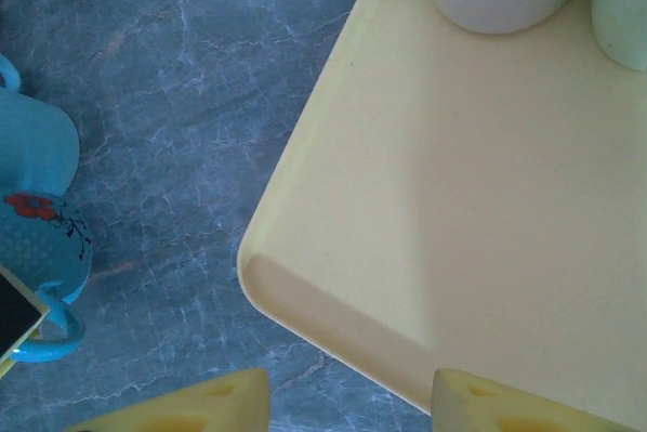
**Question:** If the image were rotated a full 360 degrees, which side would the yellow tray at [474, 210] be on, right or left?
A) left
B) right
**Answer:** B

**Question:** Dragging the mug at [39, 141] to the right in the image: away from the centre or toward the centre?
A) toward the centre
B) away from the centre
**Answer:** A

